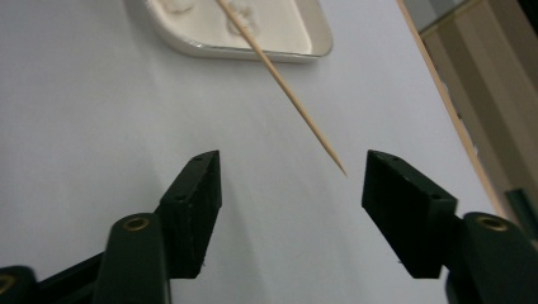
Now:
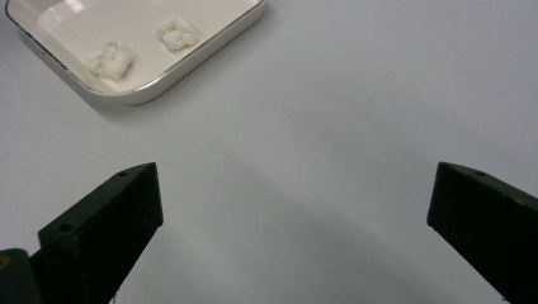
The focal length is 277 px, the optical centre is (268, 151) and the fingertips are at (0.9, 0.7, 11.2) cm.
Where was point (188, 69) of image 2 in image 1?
[232, 57]
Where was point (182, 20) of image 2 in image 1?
[257, 16]
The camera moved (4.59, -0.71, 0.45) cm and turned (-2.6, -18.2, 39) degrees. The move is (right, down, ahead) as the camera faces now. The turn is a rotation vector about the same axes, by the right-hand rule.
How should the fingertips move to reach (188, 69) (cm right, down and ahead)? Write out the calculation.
Same point in image 1: (232, 57)
Lens distortion: small
Corrected for the turn = (232, 57) rotated by (2.6, 18.2, -39) degrees = (259, 61)
Parallax in x = 259 − 188 = 71 px
Pixels from centre = 259 − 268 = -9 px
Depth = (focal length × move right − pixels from centre × move ahead) / parallax = (277 × 4.59 − (-9) × 0.45) / 71 = (1271.43 − (-4.05)) / 71 = 1275.48 / 71 = 18.0 cm
Right of the camera = (x − centre x) × depth / focal length = (188 − 268) × 18.0 / 277 = -5.2 cm
Down from the camera = (y − centre y) × depth / focal length = (69 − 151) × 18.0 / 277 = -5.3 cm
Offset = (right, down, depth) − fingertips = (-5.2, -5.3, 18.0) − (0.9, 0.7, 11.2) = (-6.1, -6.0, 6.8) cm
Between the fingers? no
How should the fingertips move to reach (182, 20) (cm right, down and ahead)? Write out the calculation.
Same point in image 1: (257, 16)
Lens distortion: small
Corrected for the turn = (257, 16) rotated by (2.6, 18.2, -39) degrees = (251, 12)
Parallax in x = 251 − 182 = 69 px
Pixels from centre = 251 − 268 = -17 px
Depth = (focal length × move right − pixels from centre × move ahead) / parallax = (277 × 4.59 − (-17) × 0.45) / 69 = (1271.43 − (-7.65)) / 69 = 1279.08 / 69 = 18.5 cm
Right of the camera ≈ -5.9 cm
Down from the camera ≈ -8.9 cm
Offset = (right, down, depth) − fingertips = (-5.9, -8.9, 18.5) − (0.9, 0.7, 11.2) = (-6.8, -9.6, 7.3) cm
Between the fingers? no
